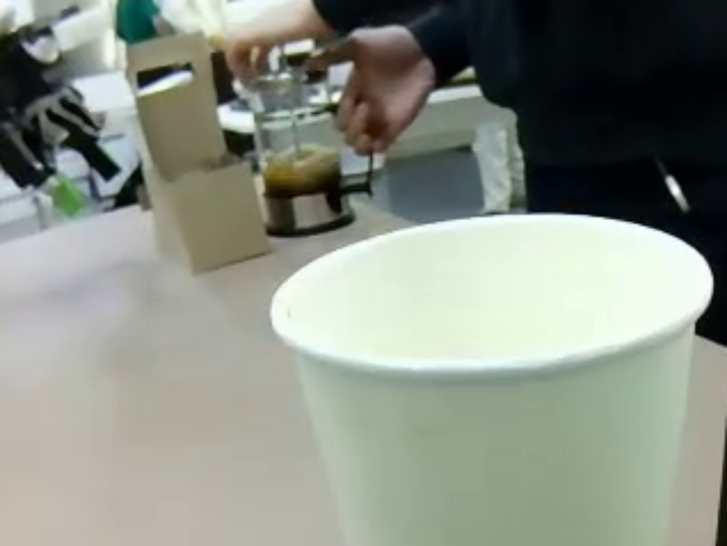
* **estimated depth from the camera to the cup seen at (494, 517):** 5.5 in
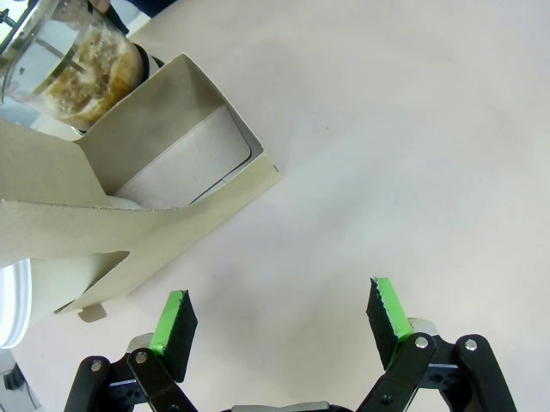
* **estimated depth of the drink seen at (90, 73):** 6.7 in
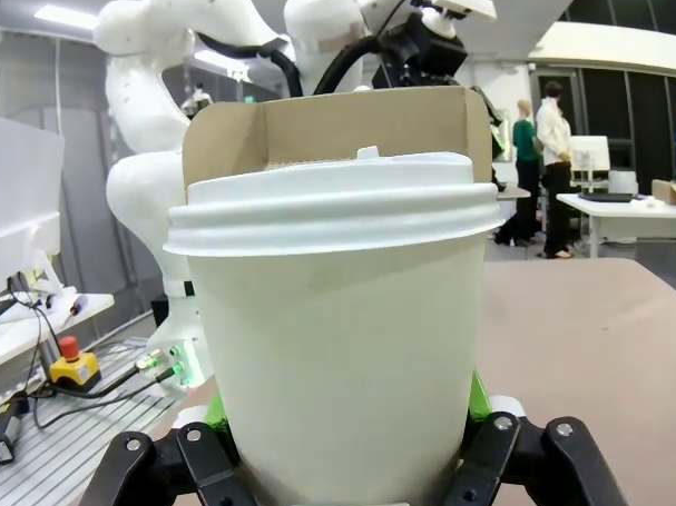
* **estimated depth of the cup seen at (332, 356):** 2.9 in
